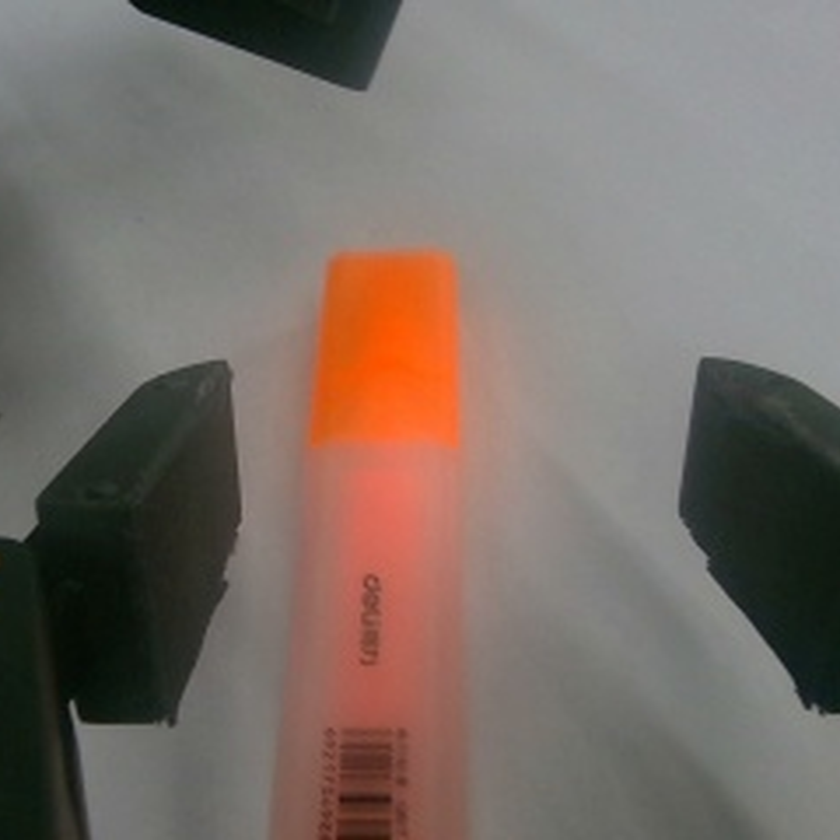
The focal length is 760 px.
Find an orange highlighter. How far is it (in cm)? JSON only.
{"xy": [386, 526], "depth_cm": 10.9}
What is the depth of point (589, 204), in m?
0.162
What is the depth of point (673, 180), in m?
0.165
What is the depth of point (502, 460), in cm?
13.1
